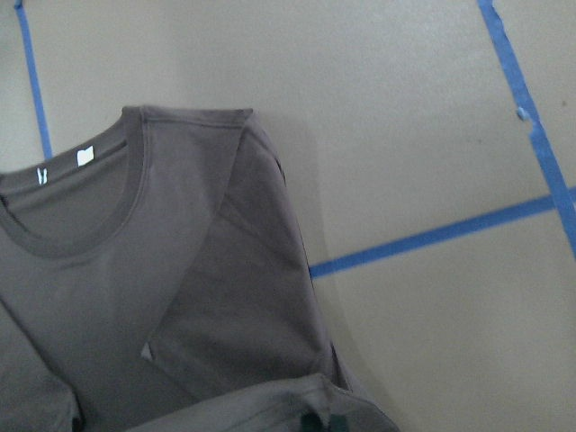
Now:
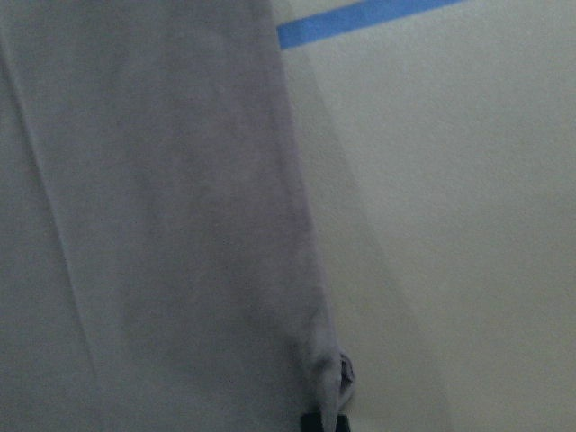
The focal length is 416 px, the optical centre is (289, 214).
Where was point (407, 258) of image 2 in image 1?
[440, 379]
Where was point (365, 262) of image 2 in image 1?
[417, 382]
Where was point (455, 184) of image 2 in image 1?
[461, 337]
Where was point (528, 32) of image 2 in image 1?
[488, 254]
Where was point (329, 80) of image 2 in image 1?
[384, 282]
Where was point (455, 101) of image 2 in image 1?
[454, 292]
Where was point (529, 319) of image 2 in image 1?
[513, 411]
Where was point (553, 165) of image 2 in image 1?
[512, 325]
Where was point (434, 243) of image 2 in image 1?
[454, 370]
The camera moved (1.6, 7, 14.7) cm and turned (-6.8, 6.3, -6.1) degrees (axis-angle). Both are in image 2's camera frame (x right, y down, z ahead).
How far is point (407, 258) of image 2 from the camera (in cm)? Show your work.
Same point in image 1: (440, 379)
Lens distortion: small
Without the rotation = (440, 379) rotated by (6.8, -6.3, 6.1) degrees = (371, 332)
Shift in y = 332 - 258 = 74 px
Pixels from centre = 332 - 214 = 118 px
Depth = (focal length · move down - pixels from centre · move ahead) / shift = (416 · 7 - 118 · 14.7) / 74 = (2912 - 1734.6) / 74 = 1177.4 / 74 = 15.9 cm
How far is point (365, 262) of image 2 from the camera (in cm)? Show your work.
Same point in image 1: (417, 382)
Lens distortion: small
Without the rotation = (417, 382) rotated by (6.8, -6.3, 6.1) degrees = (350, 333)
Shift in y = 333 - 262 = 71 px
Pixels from centre = 333 - 214 = 119 px
Depth = (focal length · move down - pixels from centre · move ahead) / shift = (416 · 7 - 119 · 14.7) / 71 = (2912 - 1749.3) / 71 = 1162.7 / 71 = 16.4 cm
